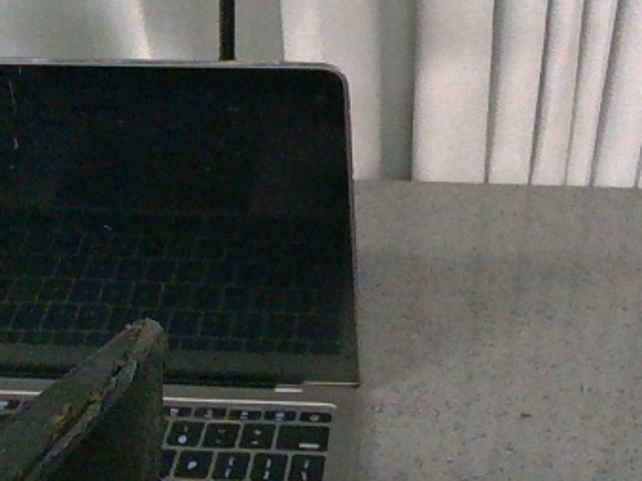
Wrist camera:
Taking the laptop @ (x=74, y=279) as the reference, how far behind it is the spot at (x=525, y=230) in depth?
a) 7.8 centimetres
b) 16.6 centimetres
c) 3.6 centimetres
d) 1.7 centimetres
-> b
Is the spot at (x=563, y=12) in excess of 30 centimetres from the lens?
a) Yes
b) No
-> a
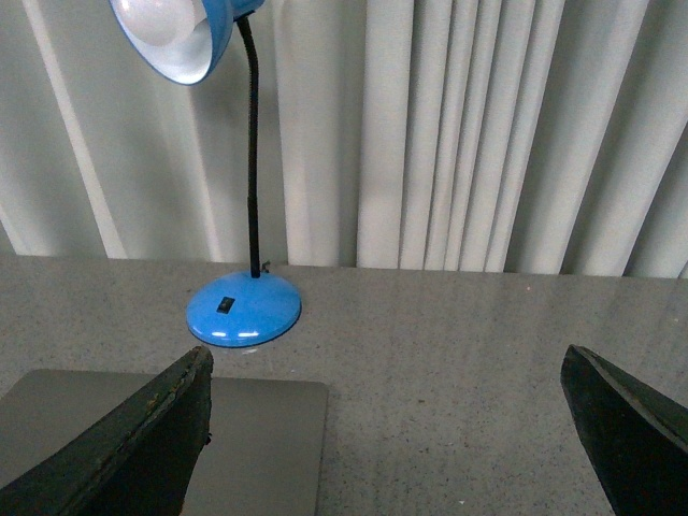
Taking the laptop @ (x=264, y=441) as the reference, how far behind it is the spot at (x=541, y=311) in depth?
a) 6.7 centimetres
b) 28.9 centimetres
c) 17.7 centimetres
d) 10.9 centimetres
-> c
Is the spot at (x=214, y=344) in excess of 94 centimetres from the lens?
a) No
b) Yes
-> a
